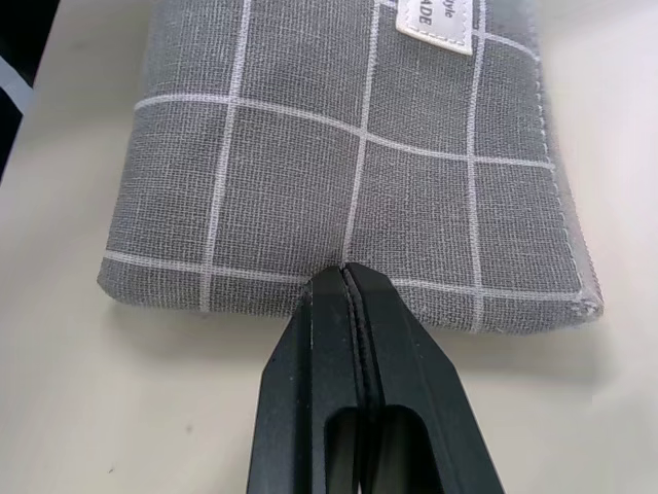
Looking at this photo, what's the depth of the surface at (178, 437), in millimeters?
95
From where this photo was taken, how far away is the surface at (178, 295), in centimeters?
9
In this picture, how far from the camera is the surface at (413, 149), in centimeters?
11
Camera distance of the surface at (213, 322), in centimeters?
10
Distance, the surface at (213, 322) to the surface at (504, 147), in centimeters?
9
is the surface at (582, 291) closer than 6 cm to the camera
No.
